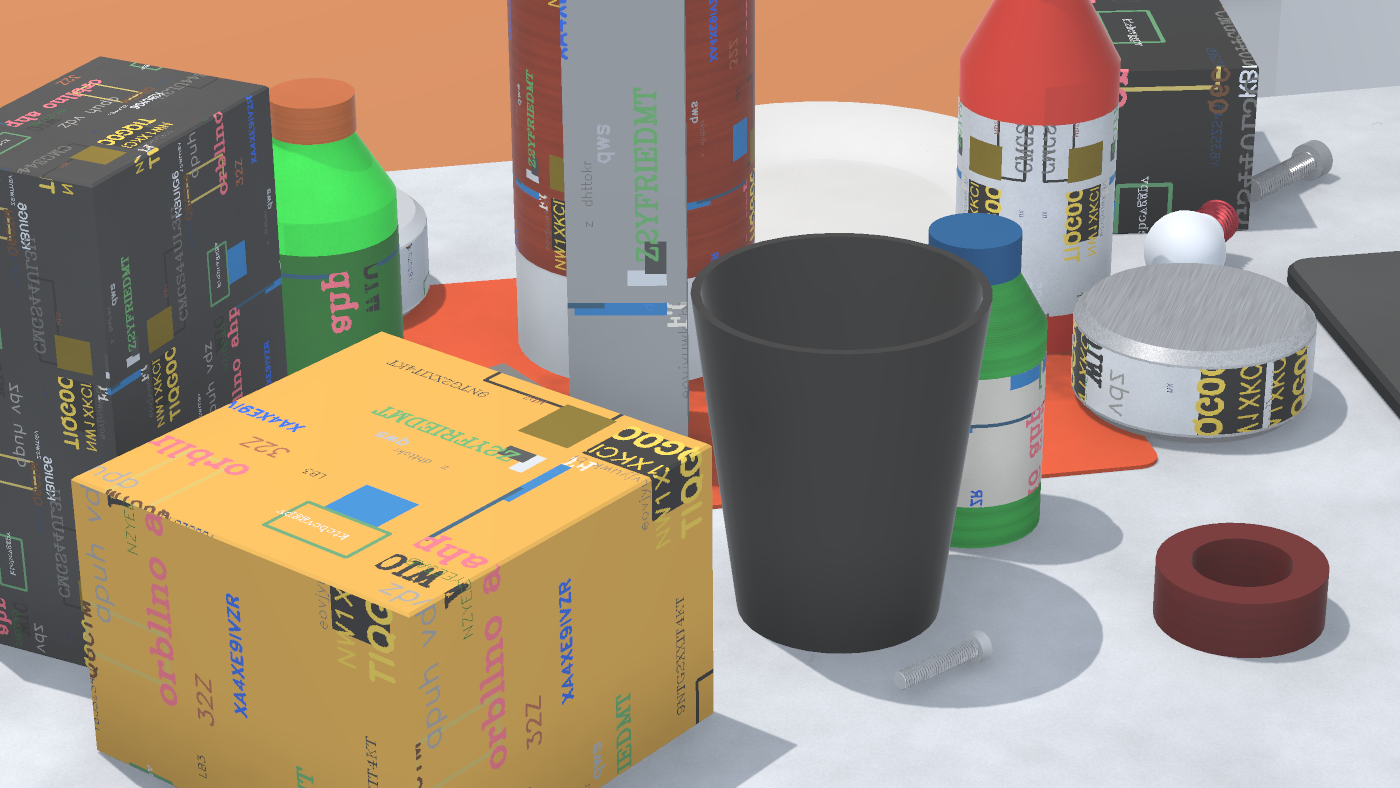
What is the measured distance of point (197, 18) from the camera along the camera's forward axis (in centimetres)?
171.7

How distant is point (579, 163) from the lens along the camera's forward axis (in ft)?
3.67

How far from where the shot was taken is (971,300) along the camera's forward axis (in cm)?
104.5

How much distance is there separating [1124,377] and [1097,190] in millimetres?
86

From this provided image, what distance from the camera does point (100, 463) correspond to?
1.01 metres

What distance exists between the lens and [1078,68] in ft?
3.95

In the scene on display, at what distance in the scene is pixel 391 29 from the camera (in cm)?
174.1

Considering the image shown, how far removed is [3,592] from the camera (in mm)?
1049

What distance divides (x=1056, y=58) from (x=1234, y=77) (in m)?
0.15

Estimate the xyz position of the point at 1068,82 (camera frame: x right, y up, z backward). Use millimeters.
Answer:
(130, 110, -1201)

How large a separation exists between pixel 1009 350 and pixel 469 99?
733mm

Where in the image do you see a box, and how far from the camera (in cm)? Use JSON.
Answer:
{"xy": [398, 584], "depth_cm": 90.3}

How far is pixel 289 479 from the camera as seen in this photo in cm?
96.0

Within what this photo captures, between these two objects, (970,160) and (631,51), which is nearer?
(631,51)

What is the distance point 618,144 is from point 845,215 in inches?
10.05

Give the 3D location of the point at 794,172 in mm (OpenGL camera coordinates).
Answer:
(39, 91, -1398)

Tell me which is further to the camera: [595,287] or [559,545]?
[595,287]

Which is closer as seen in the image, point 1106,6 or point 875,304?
point 875,304
